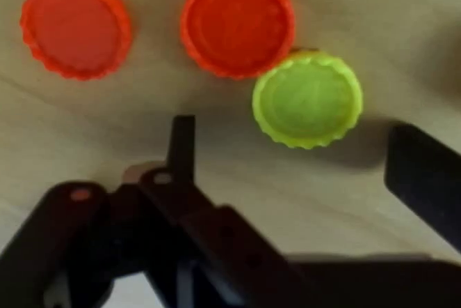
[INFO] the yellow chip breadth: 3.2 cm.
